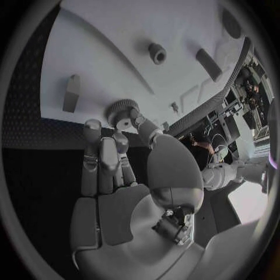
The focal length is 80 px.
The camera is separated from the gear at column 118, row 110 by 11.7 cm.
Taking depth into account, the gear at column 118, row 110 and the short cylinder at column 156, row 53 are 8.5 cm apart.
In the real scene, the point at column 85, row 73 and the point at column 165, row 91 are separated by 12.8 cm, point to point.
Comparing the short cylinder at column 156, row 53 and the point at column 177, row 81, the more distant object is the point at column 177, row 81.
